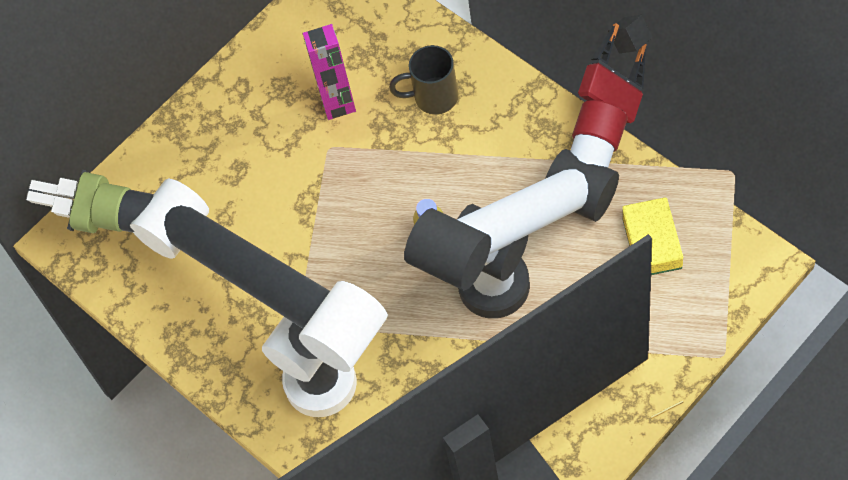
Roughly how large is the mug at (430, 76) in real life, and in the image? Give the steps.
Real span ~ 9.8 cm
Edge pixels: (417, 104), (445, 49)
Apparent span = sqrt((445 - 417)**2 + (104 - 49)**2) = 62 px
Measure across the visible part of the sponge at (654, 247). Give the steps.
Real span ~ 11.1 cm
Edge pixels: (644, 202), (661, 272)
Apparent span = sqrt((661 - 644)**2 + (272 - 202)**2) = 72 px
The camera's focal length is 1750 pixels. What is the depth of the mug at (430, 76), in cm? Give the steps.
Distance = focal length * real span / apparent span = 1750 * 9.8 / 62 = 276.6 cm
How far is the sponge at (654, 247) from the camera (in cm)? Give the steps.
Distance = focal length * real span / apparent span = 1750 * 11.1 / 72 = 269.8 cm
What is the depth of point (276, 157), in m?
2.790
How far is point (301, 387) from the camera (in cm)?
255.3
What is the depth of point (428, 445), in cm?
224.1
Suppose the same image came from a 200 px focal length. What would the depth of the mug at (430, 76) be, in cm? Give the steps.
Distance = focal length * real span / apparent span = 200 * 9.8 / 62 = 31.6 cm
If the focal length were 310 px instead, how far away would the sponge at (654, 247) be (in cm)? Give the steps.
Distance = focal length * real span / apparent span = 310 * 11.1 / 72 = 47.8 cm
